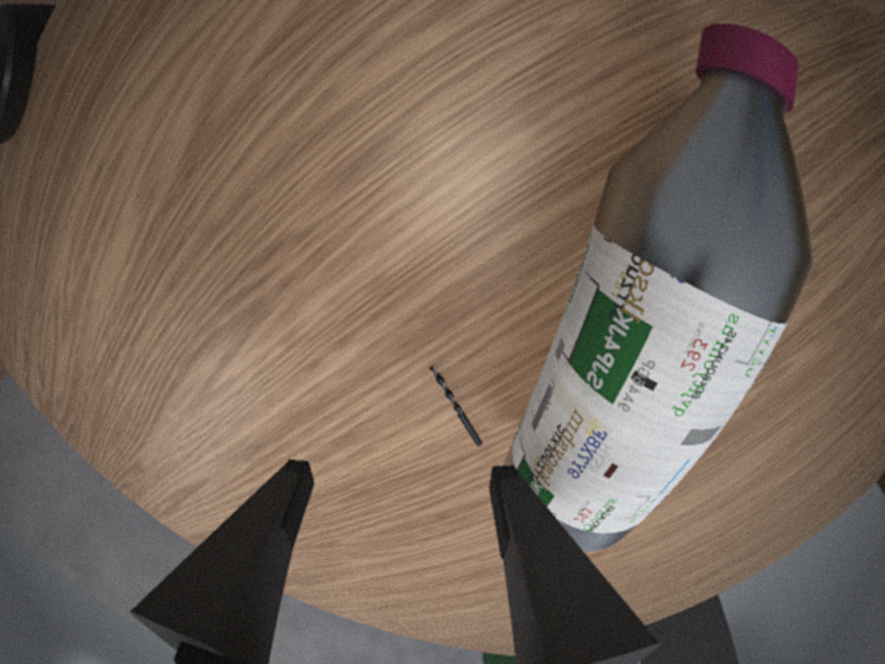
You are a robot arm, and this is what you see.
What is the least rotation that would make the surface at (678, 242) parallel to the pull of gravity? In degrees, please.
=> 38
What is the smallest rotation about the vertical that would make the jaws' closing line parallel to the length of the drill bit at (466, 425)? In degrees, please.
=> 63
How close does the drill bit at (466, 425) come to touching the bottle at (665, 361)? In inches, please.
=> 0.7
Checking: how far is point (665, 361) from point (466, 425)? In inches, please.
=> 4.1
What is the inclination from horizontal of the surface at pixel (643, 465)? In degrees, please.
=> 15
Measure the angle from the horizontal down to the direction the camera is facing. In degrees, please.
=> 59
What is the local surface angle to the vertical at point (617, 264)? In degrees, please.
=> 18
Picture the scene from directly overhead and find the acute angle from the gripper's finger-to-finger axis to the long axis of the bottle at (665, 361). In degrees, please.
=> 82
